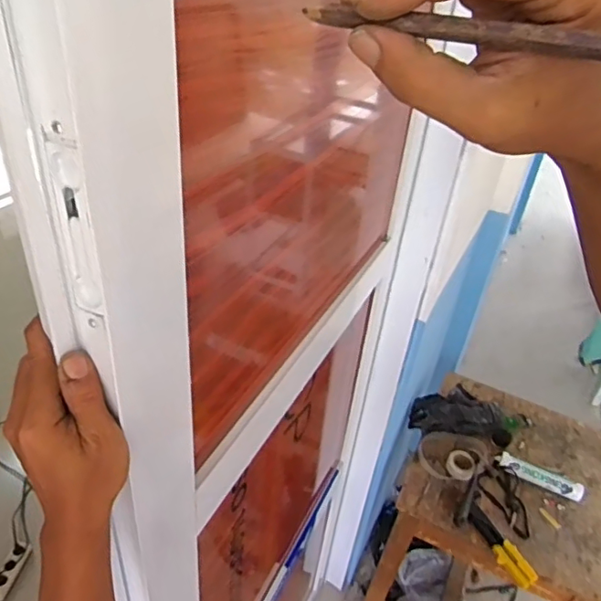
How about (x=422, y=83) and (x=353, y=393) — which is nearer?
(x=422, y=83)

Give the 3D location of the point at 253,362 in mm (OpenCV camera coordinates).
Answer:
(-56, 73, 648)

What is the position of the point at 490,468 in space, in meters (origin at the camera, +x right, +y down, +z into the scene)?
(0.537, 0.475, 1.548)

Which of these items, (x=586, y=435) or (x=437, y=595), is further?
(x=437, y=595)

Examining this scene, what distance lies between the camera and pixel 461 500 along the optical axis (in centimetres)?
145.7

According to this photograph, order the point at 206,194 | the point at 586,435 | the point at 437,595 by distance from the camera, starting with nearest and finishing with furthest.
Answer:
the point at 206,194 → the point at 586,435 → the point at 437,595

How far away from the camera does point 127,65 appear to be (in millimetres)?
289

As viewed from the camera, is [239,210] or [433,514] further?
[433,514]

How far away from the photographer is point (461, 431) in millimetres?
1596

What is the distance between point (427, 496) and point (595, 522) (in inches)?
18.15

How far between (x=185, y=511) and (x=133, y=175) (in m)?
0.37

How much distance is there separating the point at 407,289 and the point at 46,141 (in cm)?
96.4

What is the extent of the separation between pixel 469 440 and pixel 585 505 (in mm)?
340

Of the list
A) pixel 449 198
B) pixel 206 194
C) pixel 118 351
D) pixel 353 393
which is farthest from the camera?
pixel 353 393

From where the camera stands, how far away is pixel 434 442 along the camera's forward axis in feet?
5.18

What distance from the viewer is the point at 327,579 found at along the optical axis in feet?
6.24

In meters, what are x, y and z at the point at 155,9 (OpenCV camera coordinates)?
(-0.078, -0.157, 0.295)

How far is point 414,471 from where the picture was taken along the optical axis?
155.6cm

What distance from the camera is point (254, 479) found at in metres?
1.84

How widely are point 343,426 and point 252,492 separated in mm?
601

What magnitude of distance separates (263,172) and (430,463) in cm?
124.6

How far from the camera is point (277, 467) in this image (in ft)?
6.34

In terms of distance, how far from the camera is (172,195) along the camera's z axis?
0.36 metres
